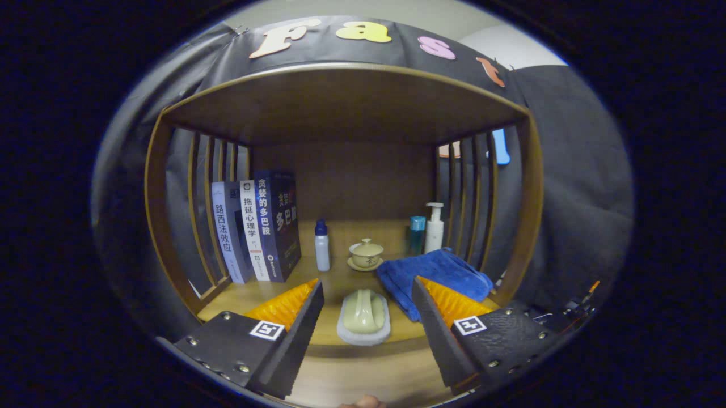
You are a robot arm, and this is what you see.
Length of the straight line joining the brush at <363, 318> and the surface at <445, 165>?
Around 47.4 centimetres, point to point.
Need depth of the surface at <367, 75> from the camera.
Somewhere near 15.8 centimetres.
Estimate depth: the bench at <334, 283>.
The camera is 36.6 centimetres from the bench at <334, 283>.
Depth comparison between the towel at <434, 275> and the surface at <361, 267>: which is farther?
I think the surface at <361, 267>.
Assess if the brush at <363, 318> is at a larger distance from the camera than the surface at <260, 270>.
no
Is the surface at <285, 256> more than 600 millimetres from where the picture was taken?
no
